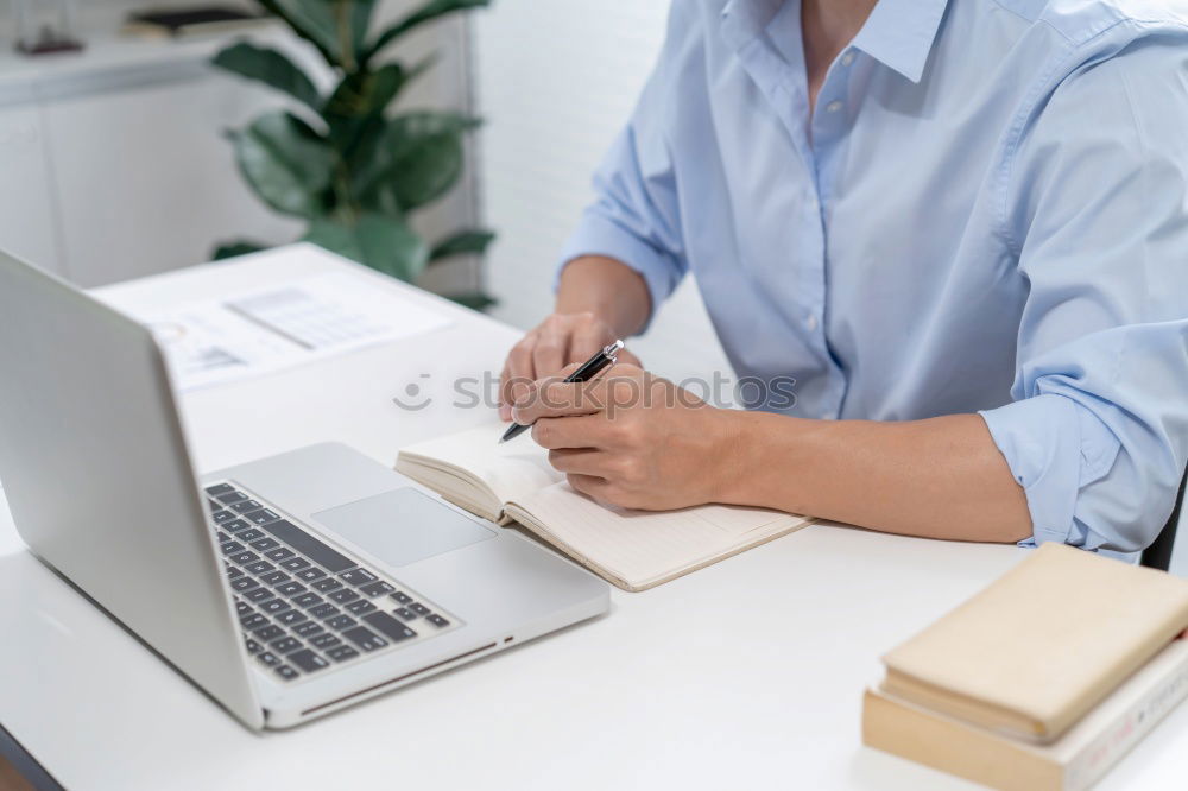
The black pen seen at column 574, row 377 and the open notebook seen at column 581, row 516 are 0.3 feet apart.
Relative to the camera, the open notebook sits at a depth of 4.3 feet.
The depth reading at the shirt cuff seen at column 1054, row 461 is 4.1 feet.
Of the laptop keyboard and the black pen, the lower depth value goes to the laptop keyboard.
